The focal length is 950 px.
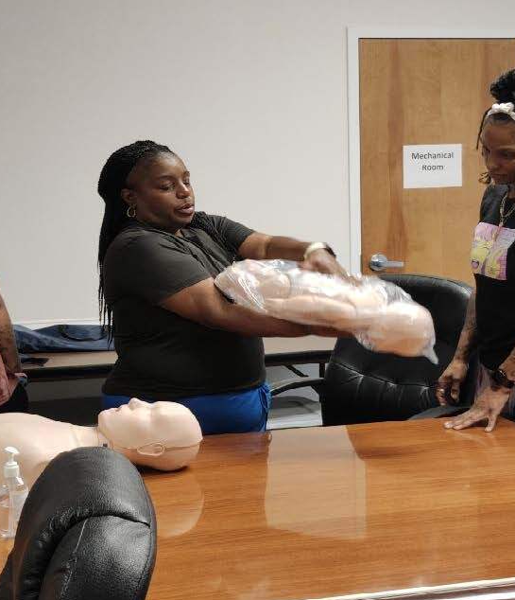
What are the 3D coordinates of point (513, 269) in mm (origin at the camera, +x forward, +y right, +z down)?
(2465, 660, -80)

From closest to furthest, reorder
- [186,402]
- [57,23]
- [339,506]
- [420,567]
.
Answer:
1. [420,567]
2. [339,506]
3. [186,402]
4. [57,23]

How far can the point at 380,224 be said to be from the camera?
4978 mm

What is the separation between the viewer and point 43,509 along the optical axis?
3.26 feet

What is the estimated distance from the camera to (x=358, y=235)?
4.94m

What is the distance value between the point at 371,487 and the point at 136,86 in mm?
3017

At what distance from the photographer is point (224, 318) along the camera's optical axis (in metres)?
2.17

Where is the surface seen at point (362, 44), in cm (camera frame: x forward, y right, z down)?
(484, 54, -131)

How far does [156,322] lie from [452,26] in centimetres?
330

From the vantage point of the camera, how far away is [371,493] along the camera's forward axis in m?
1.96

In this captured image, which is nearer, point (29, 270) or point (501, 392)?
point (501, 392)

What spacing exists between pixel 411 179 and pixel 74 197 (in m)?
1.77

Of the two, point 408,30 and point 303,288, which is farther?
point 408,30

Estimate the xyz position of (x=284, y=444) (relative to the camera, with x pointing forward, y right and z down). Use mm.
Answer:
(2318, 66, 351)

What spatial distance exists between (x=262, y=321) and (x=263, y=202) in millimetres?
2693

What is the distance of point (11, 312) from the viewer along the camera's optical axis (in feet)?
14.6

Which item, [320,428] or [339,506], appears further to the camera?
[320,428]

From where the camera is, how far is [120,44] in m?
4.49

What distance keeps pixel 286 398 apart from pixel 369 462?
2.45 m

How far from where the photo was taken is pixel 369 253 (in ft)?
16.3

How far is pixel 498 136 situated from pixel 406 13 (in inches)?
106

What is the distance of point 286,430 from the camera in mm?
2428

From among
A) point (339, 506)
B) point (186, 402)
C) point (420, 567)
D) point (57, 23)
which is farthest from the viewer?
point (57, 23)
